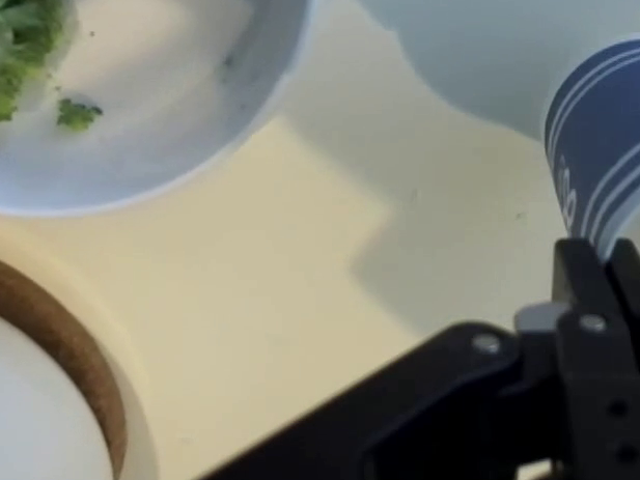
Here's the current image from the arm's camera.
Input: how much behind the point at (583, 53) is the point at (3, 254)
Measure in cm. Just the number.
Output: 6.6
Input: At what distance from the camera does the point at (266, 142) appear, in cm? Just the number.
Output: 29.4
Input: Next, the distance between the point at (266, 142) and the point at (583, 53). Measure in cm. Just the number.
Output: 12.3
Input: Where along the depth axis is the point at (326, 153), counting from the camera, in cm? Just the number.
Output: 29.3
Input: Verify: the point at (262, 328) has smaller depth from the camera than the point at (530, 184). Write 1 for yes and 0 for no.
Output: 0
Input: What distance is the point at (230, 131) from the camera at, in cm? Just the number.
Output: 24.2
